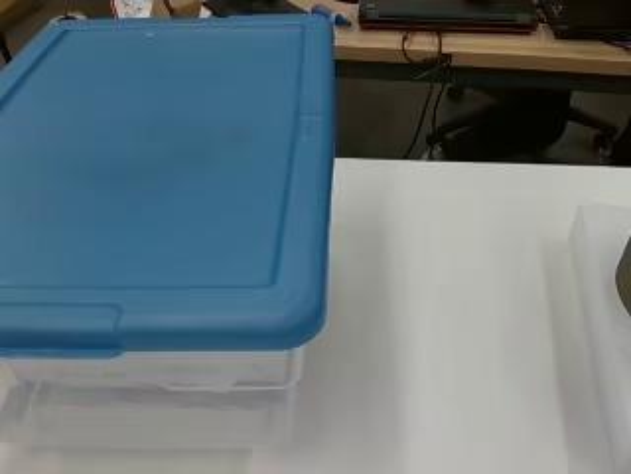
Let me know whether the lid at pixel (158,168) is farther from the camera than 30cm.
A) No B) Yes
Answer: B
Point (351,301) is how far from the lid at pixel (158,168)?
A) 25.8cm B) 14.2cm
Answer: A
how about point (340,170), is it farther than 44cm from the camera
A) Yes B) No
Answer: A
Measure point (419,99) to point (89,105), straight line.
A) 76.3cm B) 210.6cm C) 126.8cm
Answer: B
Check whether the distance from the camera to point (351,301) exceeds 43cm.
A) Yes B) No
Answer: A
